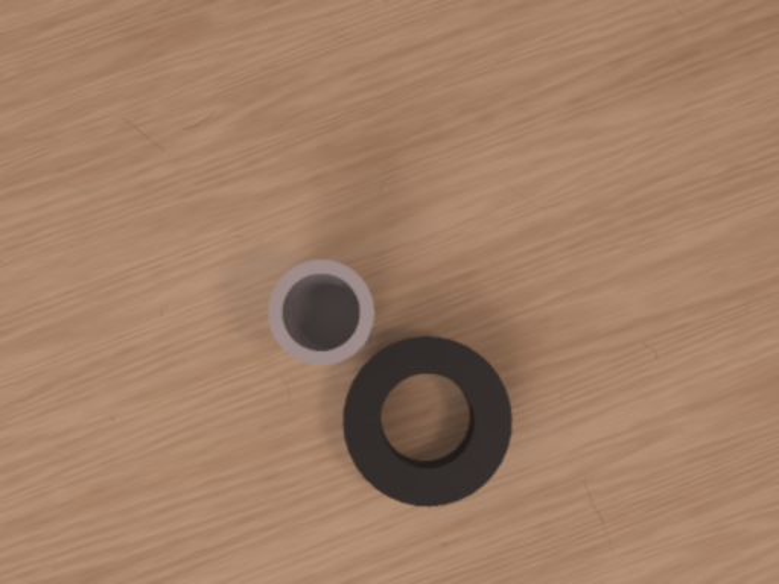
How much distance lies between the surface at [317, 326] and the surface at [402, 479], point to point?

6cm

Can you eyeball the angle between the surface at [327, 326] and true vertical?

90 degrees

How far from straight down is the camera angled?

3 degrees

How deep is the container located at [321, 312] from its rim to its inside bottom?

4cm

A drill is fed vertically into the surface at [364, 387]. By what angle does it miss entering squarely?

0 degrees

